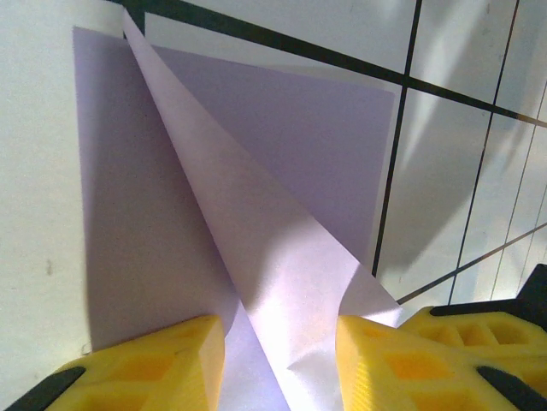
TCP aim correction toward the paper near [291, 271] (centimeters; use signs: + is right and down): (+0.4, -1.4)
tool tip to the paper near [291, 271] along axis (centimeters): 0.9
